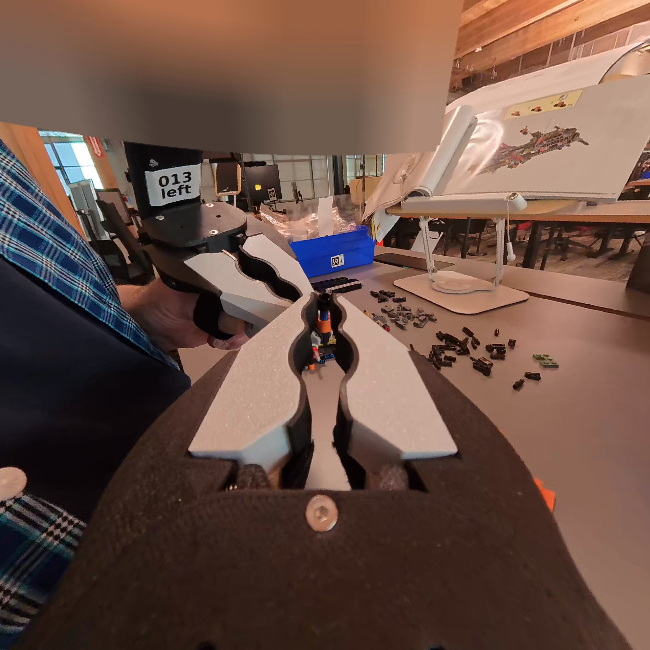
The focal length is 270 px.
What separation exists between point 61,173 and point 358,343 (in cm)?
650.4

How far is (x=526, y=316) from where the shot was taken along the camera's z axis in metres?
0.438

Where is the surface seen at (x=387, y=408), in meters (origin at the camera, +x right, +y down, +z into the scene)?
(0.017, 0.023, 0.074)

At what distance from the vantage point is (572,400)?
0.270m

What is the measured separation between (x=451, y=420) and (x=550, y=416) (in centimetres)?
26.4

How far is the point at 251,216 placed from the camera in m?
0.229

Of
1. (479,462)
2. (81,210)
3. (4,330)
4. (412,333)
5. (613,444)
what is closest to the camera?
(479,462)

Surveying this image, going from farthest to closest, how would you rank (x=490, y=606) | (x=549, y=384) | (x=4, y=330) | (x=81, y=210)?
(x=81, y=210)
(x=549, y=384)
(x=4, y=330)
(x=490, y=606)

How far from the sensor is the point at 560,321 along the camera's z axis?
16.33 inches

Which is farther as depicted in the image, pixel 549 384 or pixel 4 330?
pixel 549 384

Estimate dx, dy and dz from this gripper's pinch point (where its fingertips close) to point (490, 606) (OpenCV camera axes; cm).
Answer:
(2.3, 5.6, -11.3)

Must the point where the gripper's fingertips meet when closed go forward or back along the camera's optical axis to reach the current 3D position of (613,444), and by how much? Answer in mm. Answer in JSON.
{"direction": "forward", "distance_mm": 71}

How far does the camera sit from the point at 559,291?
51.3 cm

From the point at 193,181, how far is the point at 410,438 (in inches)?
8.96

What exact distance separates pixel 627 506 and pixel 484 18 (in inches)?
291.32

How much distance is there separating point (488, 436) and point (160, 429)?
0.081 m

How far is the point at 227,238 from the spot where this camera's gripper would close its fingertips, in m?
0.103

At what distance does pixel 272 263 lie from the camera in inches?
7.42

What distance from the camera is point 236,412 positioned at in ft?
0.238

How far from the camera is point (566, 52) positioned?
4819 mm

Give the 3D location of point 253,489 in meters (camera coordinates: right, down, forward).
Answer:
(-0.015, 0.034, 0.056)

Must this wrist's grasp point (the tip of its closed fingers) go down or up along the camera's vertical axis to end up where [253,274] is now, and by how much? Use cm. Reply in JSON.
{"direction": "up", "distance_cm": 2.2}

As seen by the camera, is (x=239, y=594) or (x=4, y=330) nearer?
(x=239, y=594)

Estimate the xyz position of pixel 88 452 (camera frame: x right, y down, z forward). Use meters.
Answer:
(-0.117, 0.063, 0.135)

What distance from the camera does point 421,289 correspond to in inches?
22.63

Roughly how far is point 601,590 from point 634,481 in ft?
0.309

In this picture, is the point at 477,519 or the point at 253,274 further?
the point at 253,274
